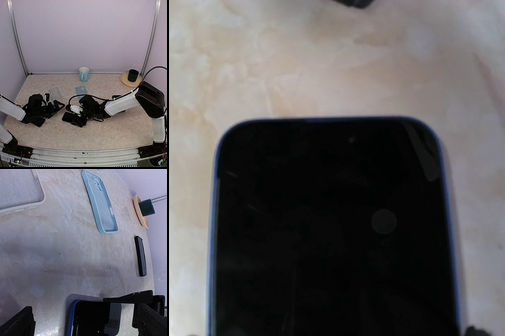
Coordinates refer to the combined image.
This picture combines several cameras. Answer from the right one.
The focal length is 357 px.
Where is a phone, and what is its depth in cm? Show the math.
Location: (332, 238)
Endpoints: (210, 226), (455, 226)
Size in pixels = 455 - 210 = 245 px
True size: about 7.9 cm
Depth = focal length * true size / size in pixels = 357 * 7.9 / 245 = 11.5 cm
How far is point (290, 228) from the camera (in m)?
0.108
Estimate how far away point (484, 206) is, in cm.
11.5
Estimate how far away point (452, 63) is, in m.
0.135
